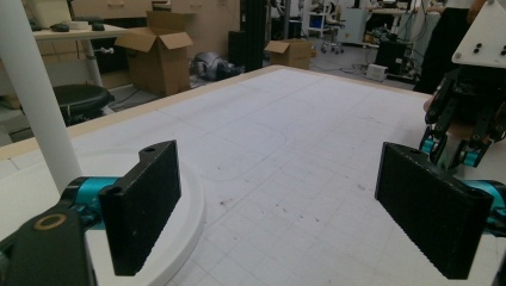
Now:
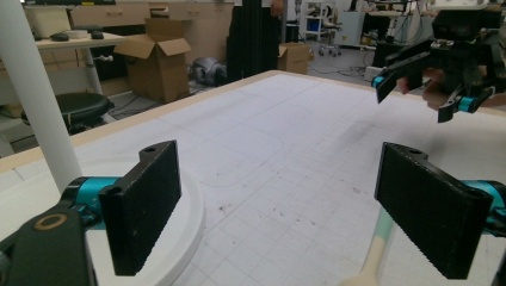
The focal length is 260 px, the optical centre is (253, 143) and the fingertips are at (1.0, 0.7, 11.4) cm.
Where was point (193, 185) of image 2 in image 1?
[194, 178]
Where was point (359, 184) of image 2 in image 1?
[364, 181]
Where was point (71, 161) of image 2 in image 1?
[69, 157]
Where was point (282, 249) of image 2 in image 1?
[285, 246]
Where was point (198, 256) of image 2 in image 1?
[198, 252]
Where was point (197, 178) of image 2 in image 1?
[198, 171]
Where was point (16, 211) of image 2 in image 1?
[11, 201]
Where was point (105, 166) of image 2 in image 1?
[104, 157]
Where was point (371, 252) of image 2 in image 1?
[377, 250]
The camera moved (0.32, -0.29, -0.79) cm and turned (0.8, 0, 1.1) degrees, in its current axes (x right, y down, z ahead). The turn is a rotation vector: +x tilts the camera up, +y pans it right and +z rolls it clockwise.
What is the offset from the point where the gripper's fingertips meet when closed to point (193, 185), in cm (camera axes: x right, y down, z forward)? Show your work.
Match in image 1: (194, 178)
Lens distortion: small
Without the rotation = (194, 178) rotated by (-0.8, 0, -1.1) degrees = (195, 183)
Shift in x = 195 − 193 = 2 px, too small to triangulate
Depth ≈ 27.2 cm
Right of the camera = (x − centre x) × depth ÷ focal length = (193 − 253) × 27.2 ÷ 260 = -6.3 cm
Down from the camera = (y − centre y) × depth ÷ focal length = (185 − 143) × 27.2 ÷ 260 = 4.4 cm
Offset = (right, down, depth) − fingertips = (-6.3, 4.4, 27.2) − (1.0, 0.7, 11.4) = (-7.3, 3.7, 15.8) cm
Would the fingertips close on that exact spot? no
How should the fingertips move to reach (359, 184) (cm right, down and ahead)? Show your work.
Match in image 1: (364, 181)
Lens distortion: small
Without the rotation = (364, 181) rotated by (-0.8, 0, -1.1) degrees = (365, 183)
Shift in x = 365 − 359 = 6 px, too small to triangulate
Depth ≈ 29.2 cm
Right of the camera = (x − centre x) × depth ÷ focal length = (359 − 253) × 29.2 ÷ 260 = 11.9 cm
Down from the camera = (y − centre y) × depth ÷ focal length = (184 − 143) × 29.2 ÷ 260 = 4.6 cm
Offset = (right, down, depth) − fingertips = (11.9, 4.6, 29.2) − (1.0, 0.7, 11.4) = (10.9, 3.9, 17.8) cm
Would the fingertips close on that exact spot? no
